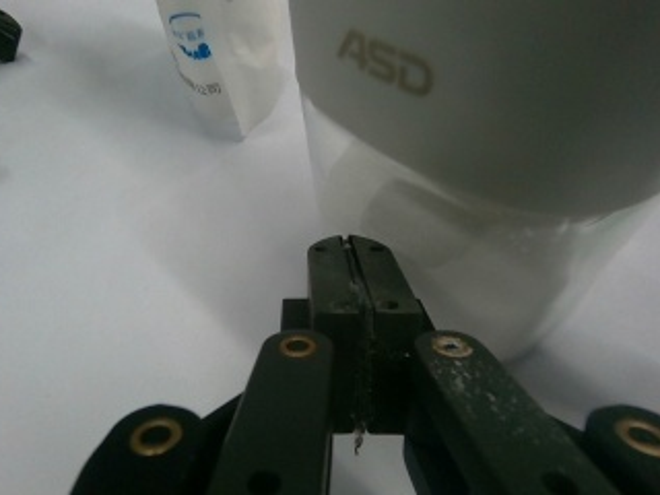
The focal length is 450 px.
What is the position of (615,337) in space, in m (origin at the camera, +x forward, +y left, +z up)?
(0.127, -0.078, -0.025)

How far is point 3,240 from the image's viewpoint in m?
0.162

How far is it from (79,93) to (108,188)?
2.86 inches

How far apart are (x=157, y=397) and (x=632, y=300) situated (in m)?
0.139

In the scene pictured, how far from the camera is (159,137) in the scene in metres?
0.189

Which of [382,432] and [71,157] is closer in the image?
[382,432]

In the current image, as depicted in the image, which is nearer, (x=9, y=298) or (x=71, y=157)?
(x=9, y=298)

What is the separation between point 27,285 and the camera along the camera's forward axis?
0.150 meters

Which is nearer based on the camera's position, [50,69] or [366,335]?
[366,335]

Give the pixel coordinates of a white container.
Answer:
(510,124)

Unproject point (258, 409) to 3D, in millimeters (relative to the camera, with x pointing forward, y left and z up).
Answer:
(58, 9, -21)

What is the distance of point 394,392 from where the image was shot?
8.1 cm

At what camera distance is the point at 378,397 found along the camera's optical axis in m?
0.081

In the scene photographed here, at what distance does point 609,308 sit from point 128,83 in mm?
218

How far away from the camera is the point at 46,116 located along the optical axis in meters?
0.203

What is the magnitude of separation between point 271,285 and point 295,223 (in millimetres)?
26

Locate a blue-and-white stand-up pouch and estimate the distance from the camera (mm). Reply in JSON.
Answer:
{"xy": [215, 62], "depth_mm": 160}

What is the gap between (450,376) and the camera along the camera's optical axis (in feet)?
0.215

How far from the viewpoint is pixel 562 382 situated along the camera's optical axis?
0.121 metres
